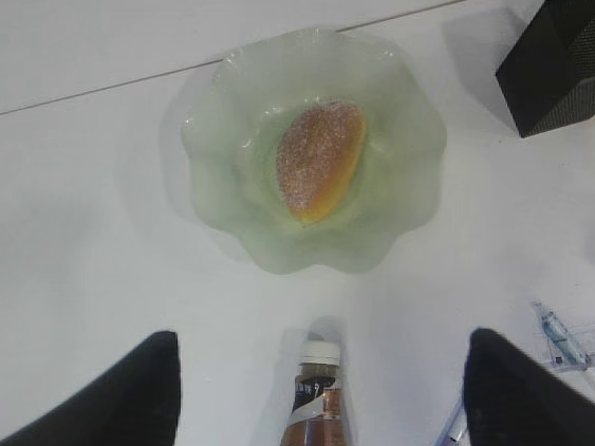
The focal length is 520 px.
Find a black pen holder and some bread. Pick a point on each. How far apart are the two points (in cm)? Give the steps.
Black pen holder: pixel (583, 49), depth ~ 46.1 cm
Bread: pixel (320, 144), depth ~ 41.4 cm
Difference in the image plane ~ 24.8 cm
Depth difference = 46.1 - 41.4 = 4.7 cm
Straight-line distance = sqrt(difference in the image plane**2 + depth difference**2) = sqrt(24.8**2 + 4.7**2) = 25.2 cm
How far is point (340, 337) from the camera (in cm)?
44.8
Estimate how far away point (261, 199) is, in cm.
47.2
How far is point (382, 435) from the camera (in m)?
0.430
